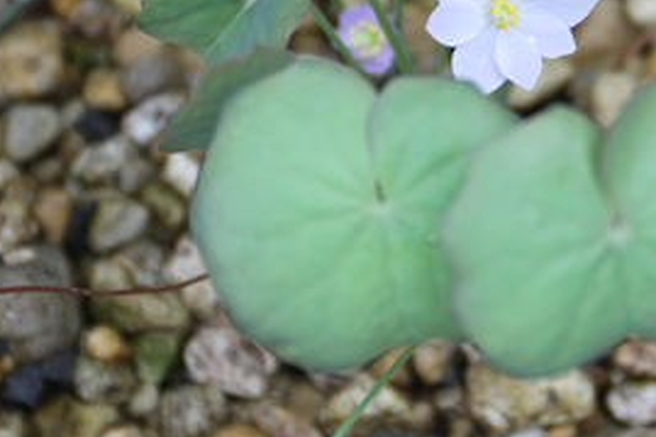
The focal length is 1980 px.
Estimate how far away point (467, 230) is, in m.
0.269
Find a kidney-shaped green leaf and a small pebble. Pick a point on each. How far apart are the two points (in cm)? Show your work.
Kidney-shaped green leaf: pixel (620, 230), depth ~ 27.6 cm
Small pebble: pixel (228, 362), depth ~ 35.1 cm
Difference in the image plane ~ 7.1 cm
Depth difference = 35.1 - 27.6 = 7.5 cm
Straight-line distance = sqrt(difference in the image plane**2 + depth difference**2) = sqrt(7.1**2 + 7.5**2) = 10.3 cm
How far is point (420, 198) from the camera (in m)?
0.283
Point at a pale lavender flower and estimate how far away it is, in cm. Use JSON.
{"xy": [508, 15], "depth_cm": 31.4}
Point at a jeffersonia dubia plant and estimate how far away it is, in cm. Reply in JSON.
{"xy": [410, 147], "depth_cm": 28.2}
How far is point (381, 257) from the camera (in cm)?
28.3
